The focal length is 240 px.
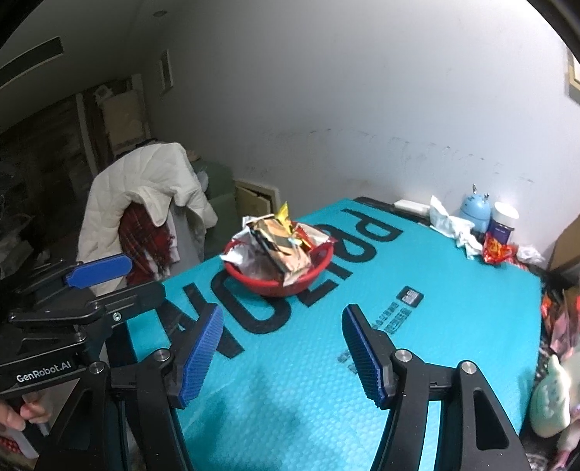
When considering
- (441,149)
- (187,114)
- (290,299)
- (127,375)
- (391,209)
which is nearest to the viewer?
(127,375)

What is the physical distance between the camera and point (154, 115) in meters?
2.256

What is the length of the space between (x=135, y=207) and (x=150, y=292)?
0.771 metres

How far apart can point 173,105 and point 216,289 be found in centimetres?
200.4

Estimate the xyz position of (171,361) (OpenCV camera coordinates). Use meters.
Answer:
(-0.043, 0.045, 0.069)

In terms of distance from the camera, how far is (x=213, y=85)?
1109mm

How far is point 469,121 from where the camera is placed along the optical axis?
39.4cm

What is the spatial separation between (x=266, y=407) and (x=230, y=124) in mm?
1251

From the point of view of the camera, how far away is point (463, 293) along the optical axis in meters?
0.320

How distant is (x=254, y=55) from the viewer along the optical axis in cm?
79.7

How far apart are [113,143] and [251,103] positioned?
234.7 centimetres

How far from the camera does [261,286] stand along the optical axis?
31.8cm

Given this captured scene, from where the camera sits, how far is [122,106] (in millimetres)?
2061

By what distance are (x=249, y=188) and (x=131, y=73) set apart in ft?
9.535

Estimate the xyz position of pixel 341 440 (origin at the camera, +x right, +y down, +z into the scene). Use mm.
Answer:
(55, 208, 172)

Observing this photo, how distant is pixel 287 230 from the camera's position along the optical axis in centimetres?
35.0

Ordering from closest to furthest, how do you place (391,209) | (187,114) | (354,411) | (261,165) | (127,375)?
(127,375)
(354,411)
(391,209)
(261,165)
(187,114)

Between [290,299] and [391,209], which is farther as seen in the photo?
[391,209]

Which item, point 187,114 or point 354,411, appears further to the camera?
point 187,114

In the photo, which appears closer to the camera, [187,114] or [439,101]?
[439,101]

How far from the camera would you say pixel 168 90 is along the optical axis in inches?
65.38

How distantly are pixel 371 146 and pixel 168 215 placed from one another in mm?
691

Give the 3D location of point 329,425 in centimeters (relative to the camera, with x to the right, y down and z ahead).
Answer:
(4.3, 19.8, 19.0)
